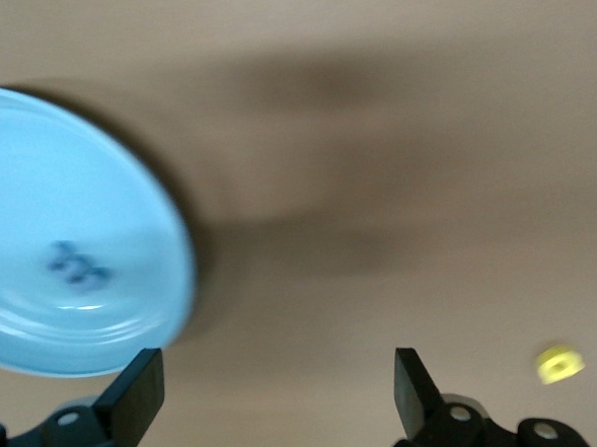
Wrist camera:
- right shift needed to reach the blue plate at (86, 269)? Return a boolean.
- False
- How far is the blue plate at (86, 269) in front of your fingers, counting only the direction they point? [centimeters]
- 8.8 cm
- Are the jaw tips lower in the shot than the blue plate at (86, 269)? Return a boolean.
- True
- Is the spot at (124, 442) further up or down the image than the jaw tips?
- Down
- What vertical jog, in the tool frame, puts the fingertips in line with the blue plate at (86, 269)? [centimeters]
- Up by 1.5 cm
